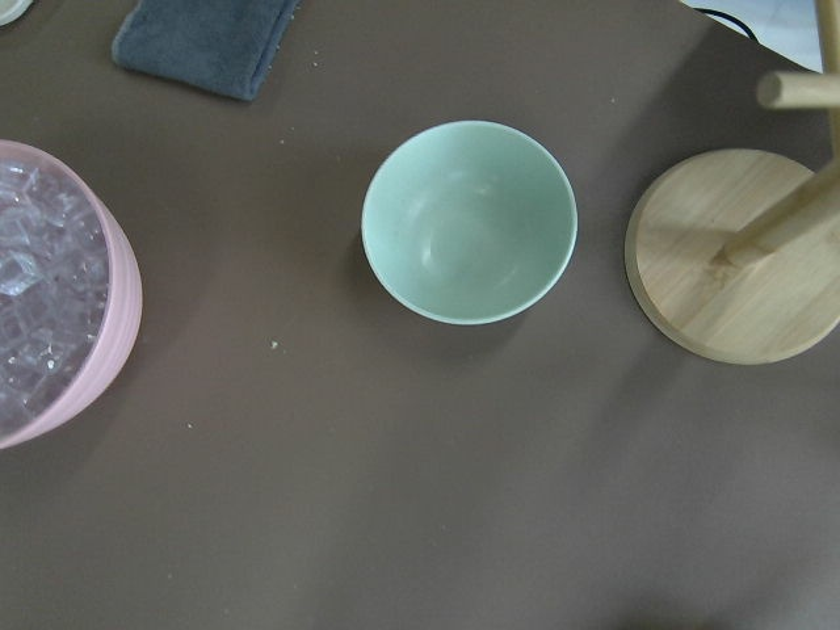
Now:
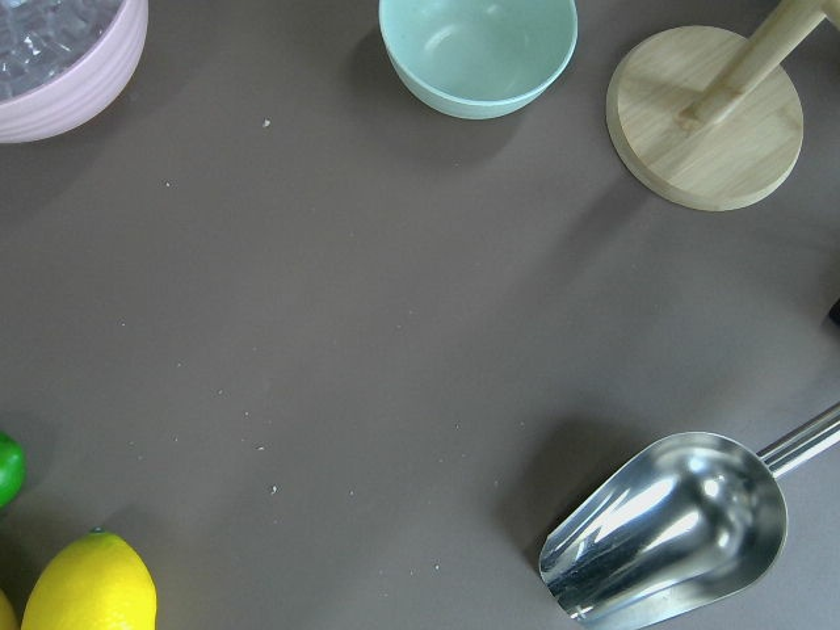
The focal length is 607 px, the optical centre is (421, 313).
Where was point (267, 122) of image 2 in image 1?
[274, 344]
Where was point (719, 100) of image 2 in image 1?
[753, 254]
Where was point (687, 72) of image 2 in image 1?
[712, 210]
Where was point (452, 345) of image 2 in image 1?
[494, 560]
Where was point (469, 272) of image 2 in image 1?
[501, 476]
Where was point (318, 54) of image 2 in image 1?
[314, 259]
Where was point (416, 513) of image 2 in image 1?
out of view
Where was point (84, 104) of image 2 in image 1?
[94, 391]
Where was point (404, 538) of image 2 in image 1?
out of view
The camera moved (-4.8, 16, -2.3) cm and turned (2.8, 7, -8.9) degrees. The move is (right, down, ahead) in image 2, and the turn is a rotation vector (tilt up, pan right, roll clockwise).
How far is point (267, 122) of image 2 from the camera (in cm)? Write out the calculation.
Match in image 1: (274, 344)
Lens distortion: small
Without the rotation = (274, 344) rotated by (-2.8, -7, 8.9) degrees = (187, 345)
Shift in y = 345 - 122 = 223 px
Pixels from centre = 345 - 313 = 32 px
Depth = (focal length * move down - pixels from centre * move ahead) / shift = (607 * 16 - 32 * (-2.3)) / 223 = (9712 - (-73.6)) / 223 = 9785.6 / 223 = 43.9 cm
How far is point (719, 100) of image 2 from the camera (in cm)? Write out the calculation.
Match in image 1: (753, 254)
Lens distortion: small
Without the rotation = (753, 254) rotated by (-2.8, -7, 8.9) degrees = (665, 330)
Shift in y = 330 - 100 = 230 px
Pixels from centre = 330 - 313 = 17 px
Depth = (focal length * move down - pixels from centre * move ahead) / shift = (607 * 16 - 17 * (-2.3)) / 230 = (9712 - (-39.1)) / 230 = 9751.1 / 230 = 42.4 cm
